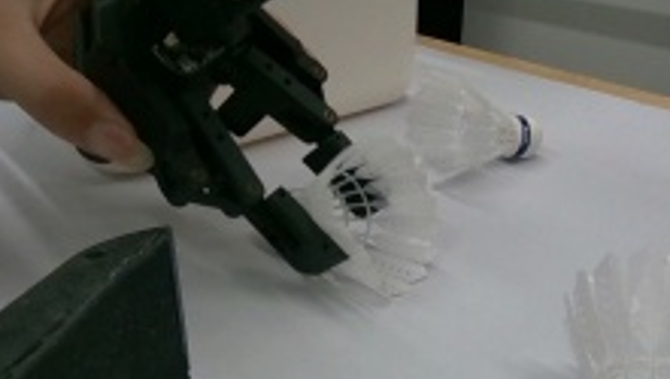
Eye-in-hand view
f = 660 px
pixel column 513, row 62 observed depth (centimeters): 61
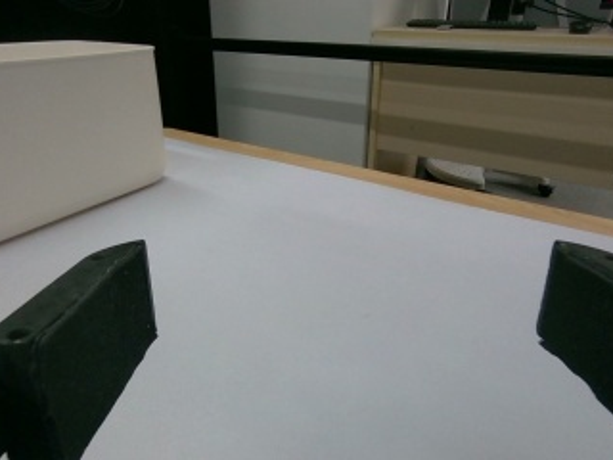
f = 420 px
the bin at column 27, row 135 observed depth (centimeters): 35
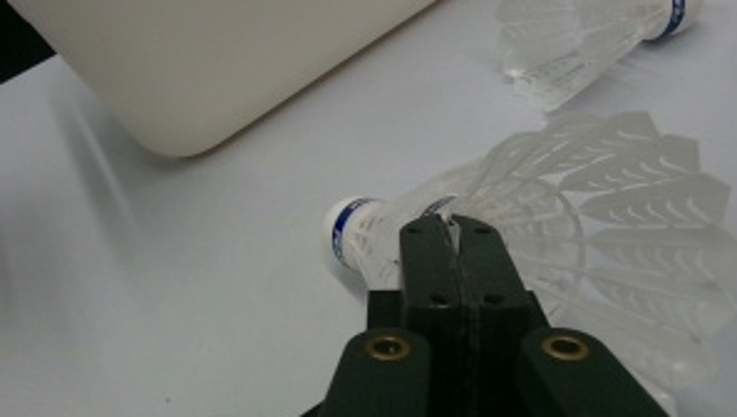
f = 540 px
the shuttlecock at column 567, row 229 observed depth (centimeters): 13
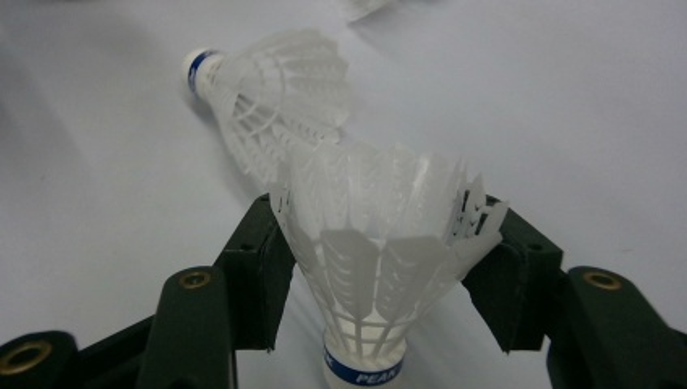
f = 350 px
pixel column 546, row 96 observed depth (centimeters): 19
